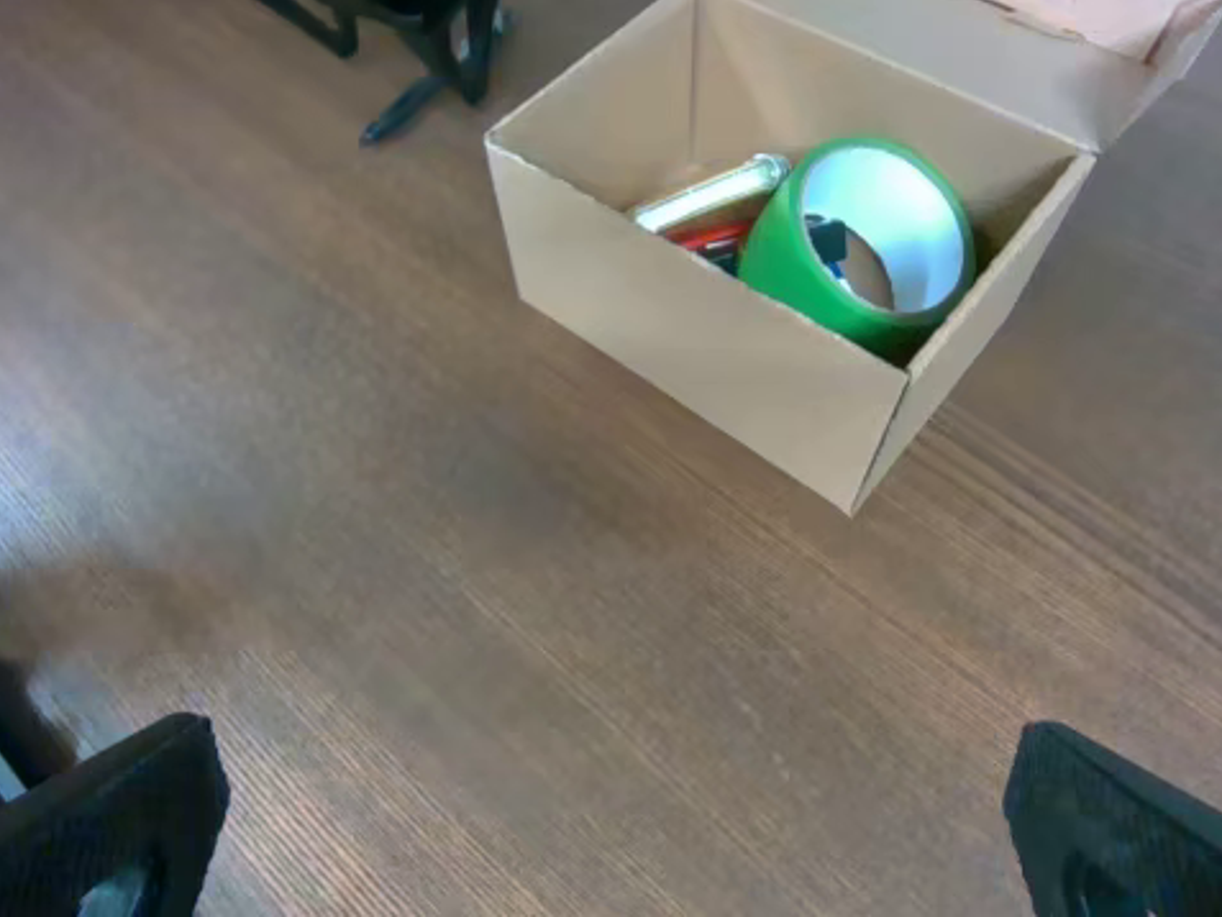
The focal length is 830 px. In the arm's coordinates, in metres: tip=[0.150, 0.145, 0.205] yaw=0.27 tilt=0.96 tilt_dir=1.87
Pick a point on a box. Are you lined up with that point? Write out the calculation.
Box: pixel (736, 75)
Spot straight below the gripper: (644, 878)
Error right in the image ≈ 0.047 m
Error up in the image ≈ 0.338 m
Image right, in the arm's axes = (cos(yaw), sin(yaw)) = (cos(0.27), sin(0.27)) = (0.964, 0.267)
Image up, in the arm's axes = (-sin(yaw), cos(yaw)) = (-0.267, 0.964)
Move = error right × image right + error up × image up = 0.047 × (0.964, 0.267) + 0.338 × (-0.267, 0.964) = (-0.045, 0.338) m
Target = tip + move = (0.150, 0.145) + (-0.045, 0.338) = (0.105, 0.483) m
Distance to move = √((-0.045)² + 0.338²) = 0.341 m
Lined up (within 0.02 m)? 0.341 ≥ 0.02, so no
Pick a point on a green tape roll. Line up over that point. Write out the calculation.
Green tape roll: pixel (867, 185)
Spot straight below the gripper: (644, 878)
Error right in the image ≈ 0.101 m
Error up in the image ≈ 0.271 m
Image right, in the arm's axes = (cos(yaw), sin(yaw)) = (cos(0.27), sin(0.27)) = (0.964, 0.267)
Image up, in the arm's axes = (-sin(yaw), cos(yaw)) = (-0.267, 0.964)
Move = error right × image right + error up × image up = 0.101 × (0.964, 0.267) + 0.271 × (-0.267, 0.964) = (0.025, 0.288) m
Target = tip + move = (0.150, 0.145) + (0.025, 0.288) = (0.175, 0.433) m
Distance to move = √(0.025² + 0.288²) = 0.289 m
Lined up before the move (within 0.02 m)? 0.289 ≥ 0.02, so no
